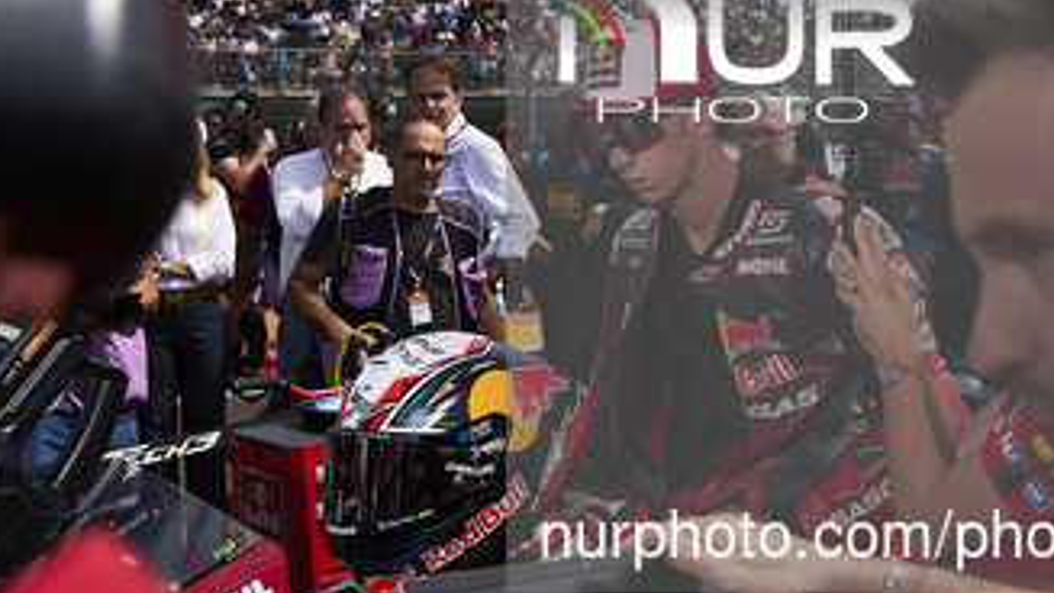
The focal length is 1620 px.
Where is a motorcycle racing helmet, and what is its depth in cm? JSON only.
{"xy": [446, 459], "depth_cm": 191.8}
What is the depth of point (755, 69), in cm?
116.4
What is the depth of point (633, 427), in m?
1.299
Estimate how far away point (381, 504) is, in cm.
191.4
